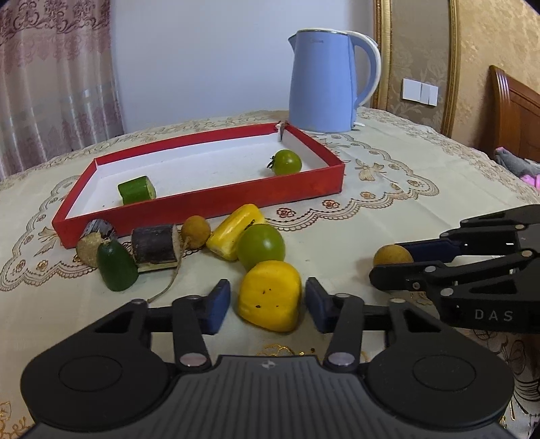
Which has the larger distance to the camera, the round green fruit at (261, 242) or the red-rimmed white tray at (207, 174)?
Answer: It would be the red-rimmed white tray.
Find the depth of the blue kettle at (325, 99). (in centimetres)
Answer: Looks like 47.0 centimetres.
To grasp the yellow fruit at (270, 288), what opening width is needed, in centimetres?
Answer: It's about 3.8 centimetres across.
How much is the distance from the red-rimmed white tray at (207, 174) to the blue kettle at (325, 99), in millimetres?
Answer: 313 millimetres or so.
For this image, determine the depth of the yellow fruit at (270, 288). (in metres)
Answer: Roughly 0.146 metres from the viewpoint.
